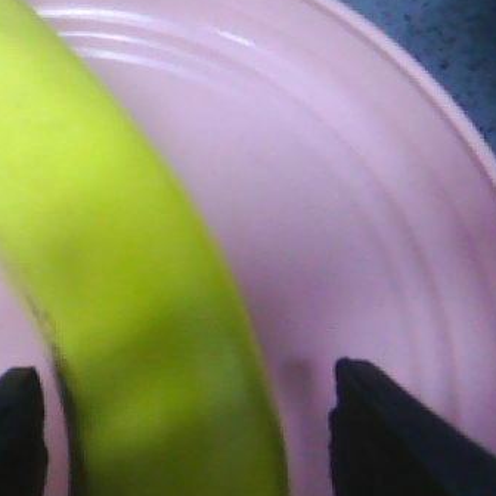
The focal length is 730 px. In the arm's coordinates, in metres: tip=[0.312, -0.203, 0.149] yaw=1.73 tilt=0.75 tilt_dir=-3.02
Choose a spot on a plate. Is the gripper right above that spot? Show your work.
Plate: pixel (372, 229)
Where the gripper would land: (183, 450)
Offset right in the picture ≈ 0.042 m
Offset up in the picture ≈ 0.051 m
Picture right, in the arm's axes = (cos(yaw), sin(yaw)) = (cos(1.73), sin(1.73)) = (-0.159, 0.987)
Picture up, in the arm's axes = (-sin(yaw), cos(yaw)) = (-0.987, -0.159)
Move = offset right * picture right + offset up * picture up = 0.042 * (-0.159, 0.987) + 0.051 * (-0.987, -0.159) = (-0.057, 0.033) m
Target = tip + move = (0.312, -0.203) + (-0.057, 0.033) = (0.255, -0.170) m
Distance to move = sqrt((-0.057)^2 + 0.033^2) = 0.066 m
Lined up (within 0.02 m)? 0.066 >= 0.02, so no
